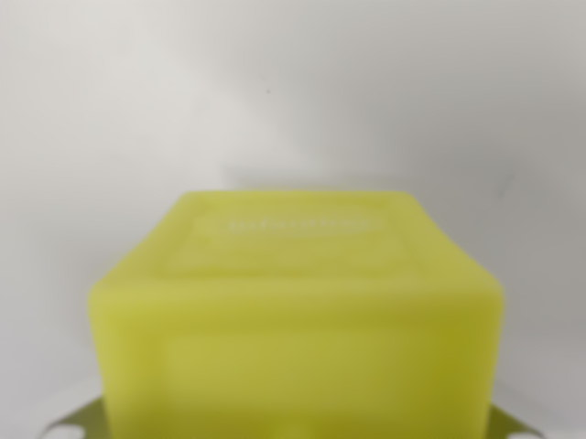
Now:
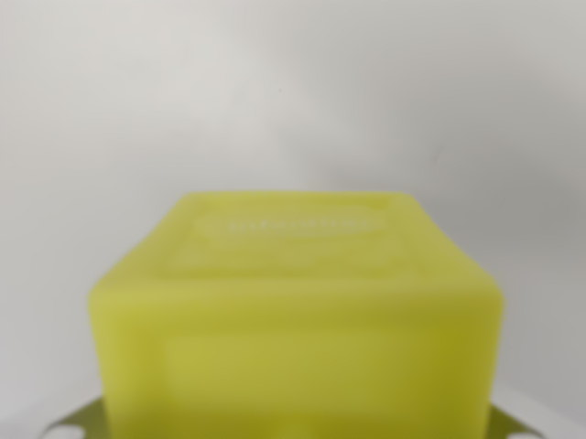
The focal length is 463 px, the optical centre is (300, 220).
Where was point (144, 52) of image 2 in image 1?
[61, 35]
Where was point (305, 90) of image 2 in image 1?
[308, 91]
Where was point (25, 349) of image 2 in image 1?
out of view
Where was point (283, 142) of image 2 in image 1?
[275, 169]
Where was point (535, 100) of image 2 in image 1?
out of view
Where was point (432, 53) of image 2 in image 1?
[503, 35]
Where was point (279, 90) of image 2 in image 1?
[269, 91]
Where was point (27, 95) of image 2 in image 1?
out of view
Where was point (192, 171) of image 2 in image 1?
[141, 212]
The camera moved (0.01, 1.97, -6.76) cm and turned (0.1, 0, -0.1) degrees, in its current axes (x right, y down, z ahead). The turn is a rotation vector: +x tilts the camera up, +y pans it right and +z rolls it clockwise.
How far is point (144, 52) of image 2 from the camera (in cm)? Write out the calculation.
In image 1: (61, 35)
Lens distortion: small
With the camera's turn undone = (61, 35) rotated by (-0.1, 0, 0.1) degrees = (61, 36)
Shift in x = 61 - 144 = -83 px
Pixels from centre = 61 - 300 = -239 px
Depth = (focal length * move right - pixels from centre * move ahead) / shift = (463 * 0.01 - (-239) * (-6.76)) / (-83) = (4.63 - 1615.64) / (-83) = -1611.01 / (-83) = 19.4 cm
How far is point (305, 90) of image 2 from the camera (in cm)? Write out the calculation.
In image 1: (308, 91)
Lens distortion: small
With the camera's turn undone = (308, 91) rotated by (-0.1, 0, 0.1) degrees = (308, 92)
Shift in x = 308 - 305 = 3 px, too small to triangulate
Depth by eye ~ 19.9 cm
